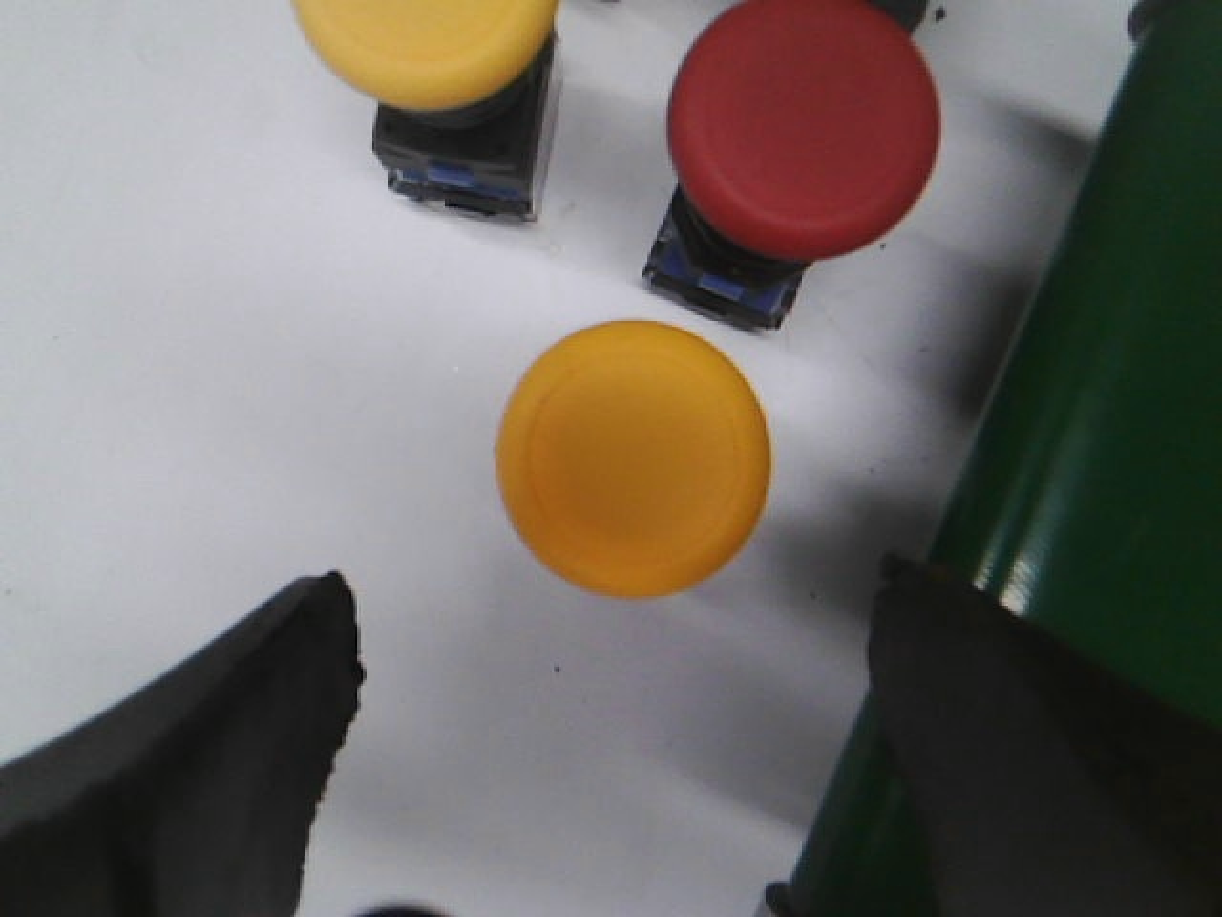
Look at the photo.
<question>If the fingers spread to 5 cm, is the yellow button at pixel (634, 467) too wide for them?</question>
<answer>No</answer>
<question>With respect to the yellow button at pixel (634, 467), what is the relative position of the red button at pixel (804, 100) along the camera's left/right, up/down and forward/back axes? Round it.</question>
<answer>Right 2 cm / up 5 cm / forward 0 cm</answer>
